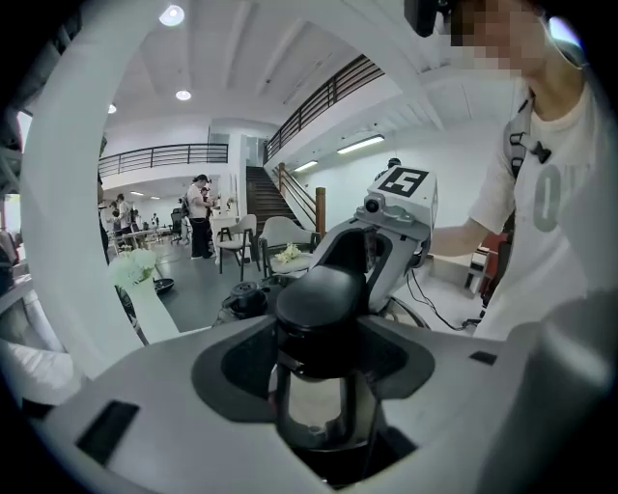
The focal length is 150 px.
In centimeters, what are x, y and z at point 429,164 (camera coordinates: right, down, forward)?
(213.8, -149.4, 205.2)

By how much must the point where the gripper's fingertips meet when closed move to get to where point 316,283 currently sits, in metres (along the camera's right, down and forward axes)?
(-0.005, -0.022, 0.010)

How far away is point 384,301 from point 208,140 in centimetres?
726.2

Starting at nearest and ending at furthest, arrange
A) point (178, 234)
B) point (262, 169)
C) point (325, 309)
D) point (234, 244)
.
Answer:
point (325, 309) → point (234, 244) → point (178, 234) → point (262, 169)

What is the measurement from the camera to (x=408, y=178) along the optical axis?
158 millimetres

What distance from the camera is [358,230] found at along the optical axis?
0.18 meters

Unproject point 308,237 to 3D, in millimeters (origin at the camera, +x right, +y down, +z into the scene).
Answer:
(-38, -73, 1356)

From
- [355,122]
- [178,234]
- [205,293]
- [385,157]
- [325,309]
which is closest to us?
[325,309]

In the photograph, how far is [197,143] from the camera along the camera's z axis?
160.71 inches

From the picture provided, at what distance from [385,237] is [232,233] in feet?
7.08

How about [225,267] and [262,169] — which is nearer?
[225,267]

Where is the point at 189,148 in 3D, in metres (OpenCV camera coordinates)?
(-4.609, -3.674, 3.893)

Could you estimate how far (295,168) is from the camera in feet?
15.17

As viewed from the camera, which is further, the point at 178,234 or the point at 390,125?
the point at 178,234

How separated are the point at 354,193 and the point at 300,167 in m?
1.99

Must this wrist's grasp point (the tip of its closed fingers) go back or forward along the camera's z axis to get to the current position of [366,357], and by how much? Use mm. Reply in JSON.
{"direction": "back", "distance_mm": 38}

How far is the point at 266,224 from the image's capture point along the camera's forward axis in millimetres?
1245

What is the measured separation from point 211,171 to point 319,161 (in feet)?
13.12

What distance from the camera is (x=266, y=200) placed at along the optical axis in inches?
149.66

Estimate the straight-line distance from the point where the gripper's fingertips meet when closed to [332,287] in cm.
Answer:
2.2

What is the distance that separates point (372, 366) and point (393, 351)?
0.079 ft

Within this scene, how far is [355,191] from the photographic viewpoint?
3.54 metres

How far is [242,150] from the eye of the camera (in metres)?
1.90

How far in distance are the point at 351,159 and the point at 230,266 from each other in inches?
146.75

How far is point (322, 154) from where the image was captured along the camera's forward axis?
4.00 m

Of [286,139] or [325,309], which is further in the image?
[286,139]

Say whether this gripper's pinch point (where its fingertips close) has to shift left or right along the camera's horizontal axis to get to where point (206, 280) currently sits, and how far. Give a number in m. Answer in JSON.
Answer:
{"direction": "left", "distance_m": 1.411}
